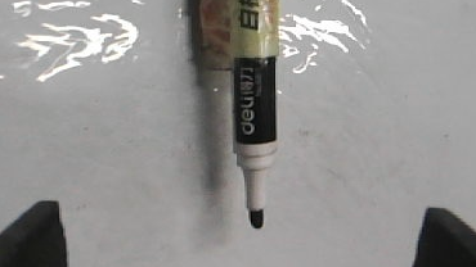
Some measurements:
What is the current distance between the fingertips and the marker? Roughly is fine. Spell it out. Ten centimetres.
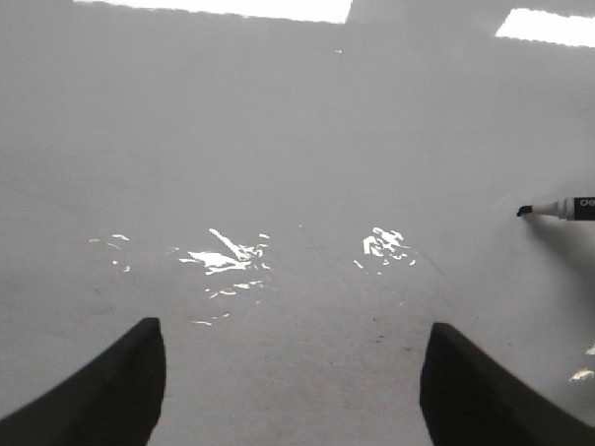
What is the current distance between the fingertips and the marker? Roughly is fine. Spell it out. Twenty-three centimetres.
